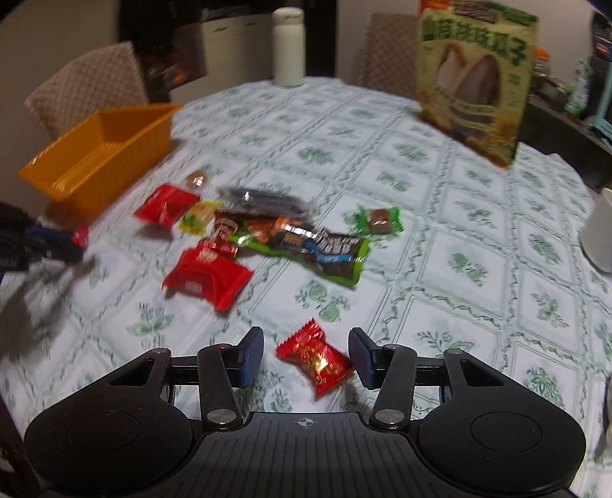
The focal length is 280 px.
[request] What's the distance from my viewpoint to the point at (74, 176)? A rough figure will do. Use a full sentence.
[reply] The camera depth at the point at (74, 176) is 35 cm.
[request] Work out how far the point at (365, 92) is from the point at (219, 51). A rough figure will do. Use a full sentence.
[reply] The real-world distance between the point at (365, 92) and the point at (219, 51) is approximately 208 cm.
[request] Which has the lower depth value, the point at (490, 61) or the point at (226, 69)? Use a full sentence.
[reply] Of the point at (490, 61) and the point at (226, 69), the shallower in depth is the point at (490, 61).
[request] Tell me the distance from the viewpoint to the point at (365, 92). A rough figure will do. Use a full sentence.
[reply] The depth of the point at (365, 92) is 52 cm.
